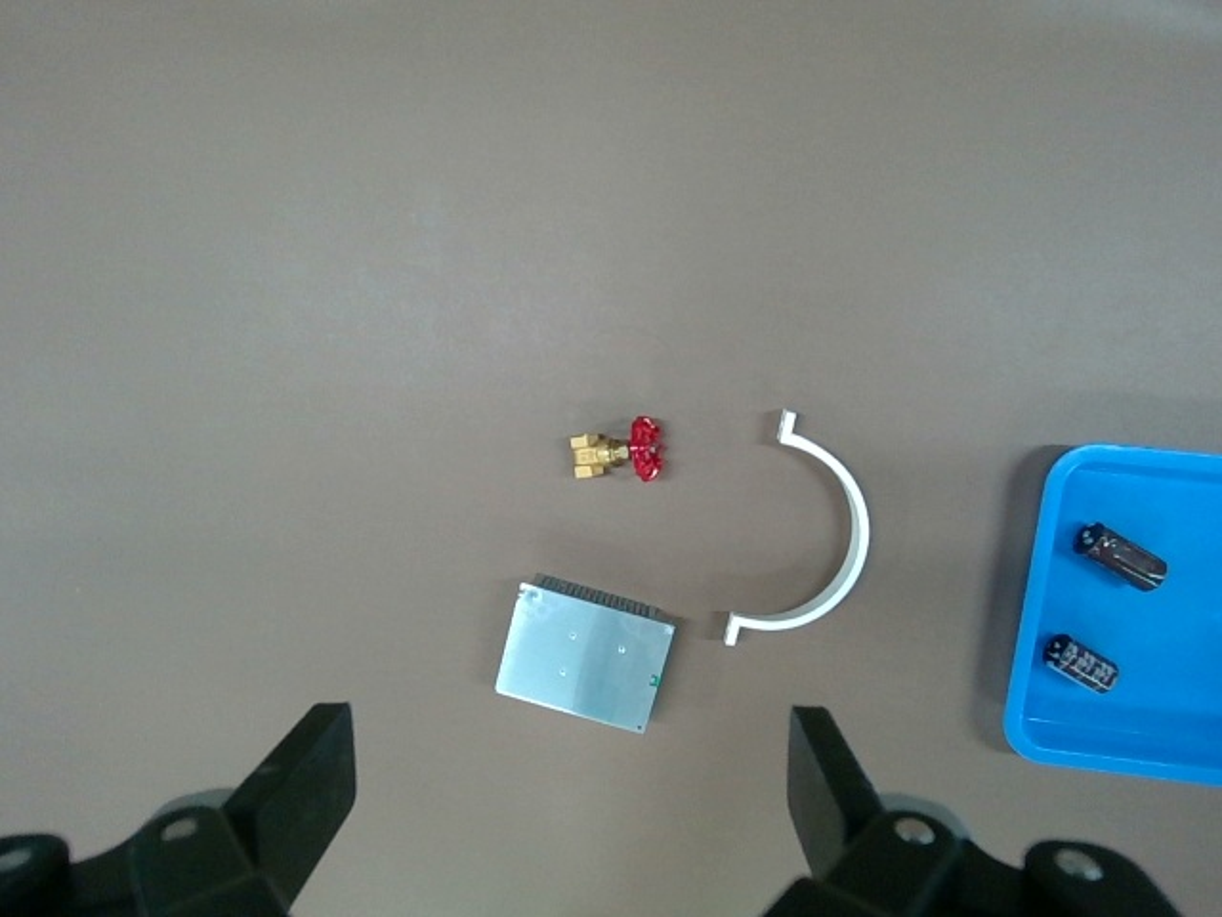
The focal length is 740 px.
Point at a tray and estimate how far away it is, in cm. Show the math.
Position in the image: (1125, 623)
Edges: (1110, 770), (1141, 447)
Size in the image = √((1141 − 1110)² + (770 − 447)²) = 324 px
True size ≈ 26.2 cm
Distance from the camera = focal length × true size ÷ size in the image = 740 × 26.2 ÷ 324 = 59.8 cm
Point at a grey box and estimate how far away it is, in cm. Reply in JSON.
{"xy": [589, 658], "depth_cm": 60.7}
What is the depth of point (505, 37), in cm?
58.7
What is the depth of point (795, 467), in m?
0.612
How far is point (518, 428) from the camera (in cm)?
62.5
